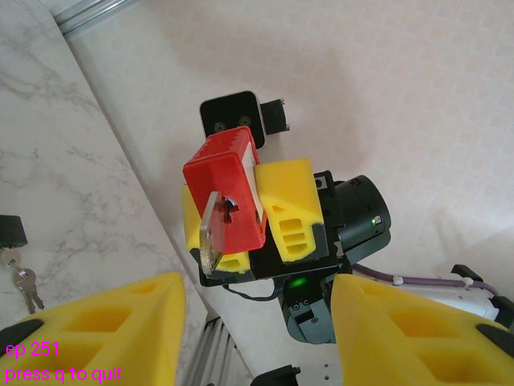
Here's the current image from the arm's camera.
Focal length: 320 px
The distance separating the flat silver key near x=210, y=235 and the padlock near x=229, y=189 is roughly 2.0 cm.
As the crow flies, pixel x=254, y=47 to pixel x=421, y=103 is 39.0 cm.
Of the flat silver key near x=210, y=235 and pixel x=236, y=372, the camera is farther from pixel x=236, y=372.
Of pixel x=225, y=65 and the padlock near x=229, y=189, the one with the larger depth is pixel x=225, y=65.
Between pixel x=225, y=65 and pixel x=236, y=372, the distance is 65.1 cm.
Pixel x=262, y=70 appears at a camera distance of 68.9 cm.
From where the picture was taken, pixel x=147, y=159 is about 70.0 cm away.
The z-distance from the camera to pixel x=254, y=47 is 68.6 cm.
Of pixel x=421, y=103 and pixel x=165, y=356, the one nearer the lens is pixel x=165, y=356.
